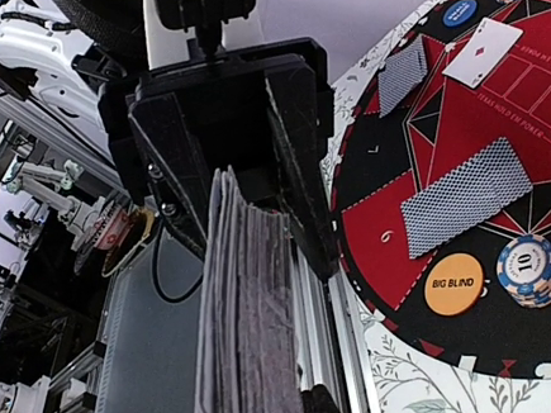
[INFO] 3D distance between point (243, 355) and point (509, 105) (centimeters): 35.6
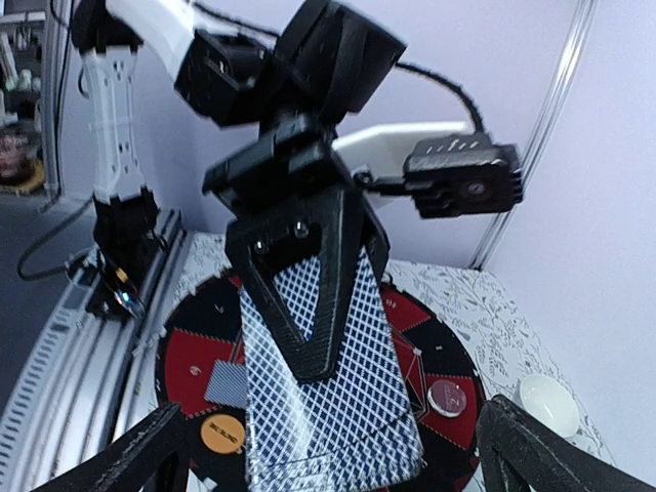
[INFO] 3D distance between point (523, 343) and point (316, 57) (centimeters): 65.3
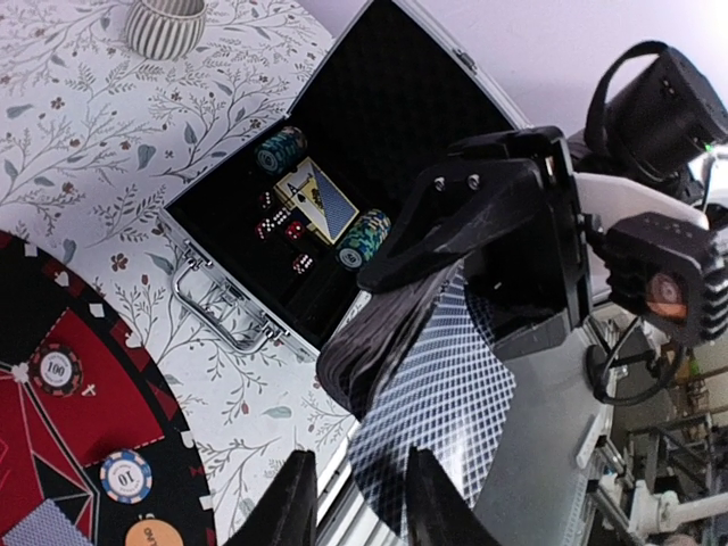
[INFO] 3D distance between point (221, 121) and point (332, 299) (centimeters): 25.0
